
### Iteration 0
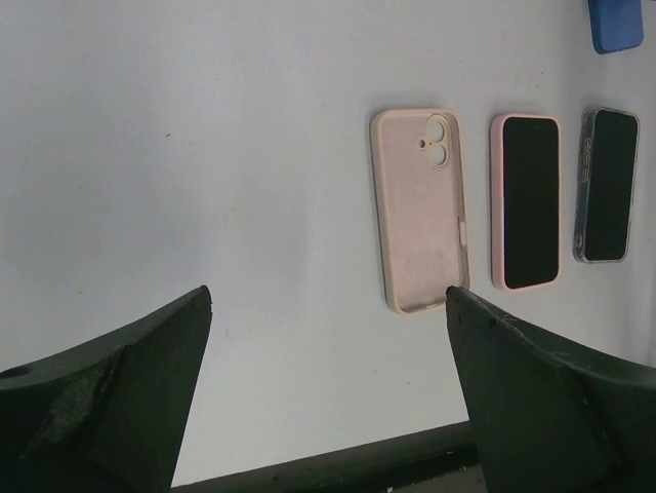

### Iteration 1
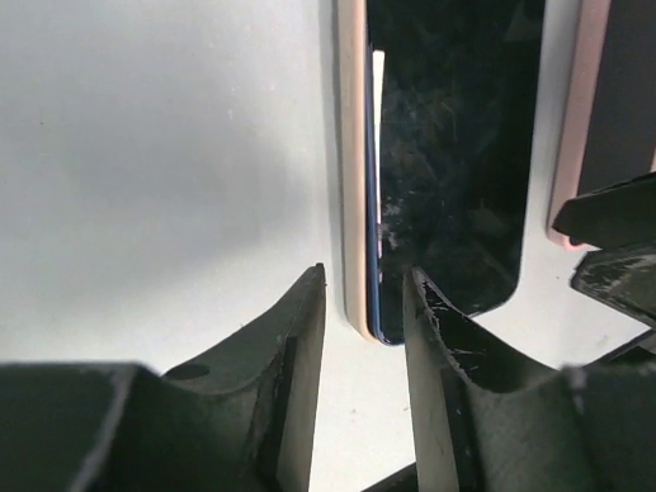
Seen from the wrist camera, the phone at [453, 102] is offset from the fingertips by 3.2 cm right.
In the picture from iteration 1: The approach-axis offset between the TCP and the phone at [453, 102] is 6.0 cm.
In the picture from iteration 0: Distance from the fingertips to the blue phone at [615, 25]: 42.7 cm.
